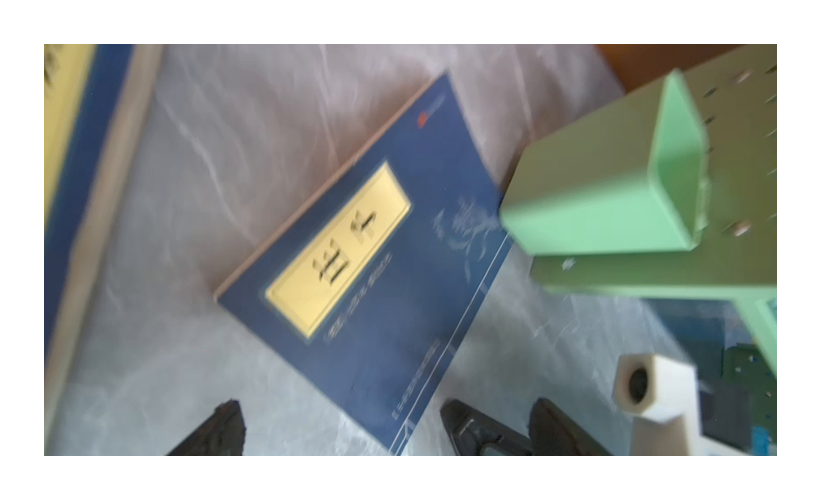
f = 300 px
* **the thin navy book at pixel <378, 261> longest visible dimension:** 18.2cm
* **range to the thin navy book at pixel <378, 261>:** 17.0cm
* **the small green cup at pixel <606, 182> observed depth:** 17.1cm
